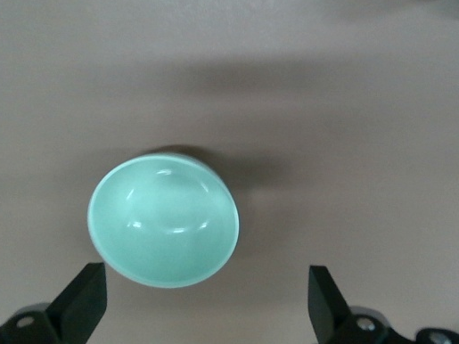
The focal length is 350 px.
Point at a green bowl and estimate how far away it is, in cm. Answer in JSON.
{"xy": [164, 215], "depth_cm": 35.8}
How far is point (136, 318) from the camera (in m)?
0.411
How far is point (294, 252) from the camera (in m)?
0.380
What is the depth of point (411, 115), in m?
0.330
